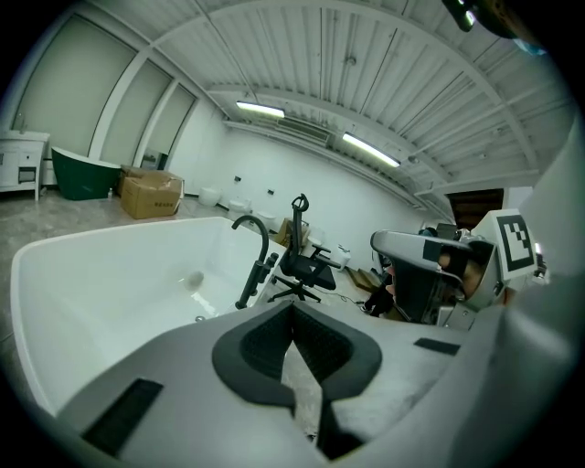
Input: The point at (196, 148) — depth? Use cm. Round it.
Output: 298cm
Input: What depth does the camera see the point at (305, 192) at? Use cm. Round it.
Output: 365cm
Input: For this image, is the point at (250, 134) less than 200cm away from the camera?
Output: no
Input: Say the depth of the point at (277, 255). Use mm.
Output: 821mm
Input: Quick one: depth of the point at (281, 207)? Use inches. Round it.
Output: 149in
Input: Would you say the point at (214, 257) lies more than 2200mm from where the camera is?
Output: no
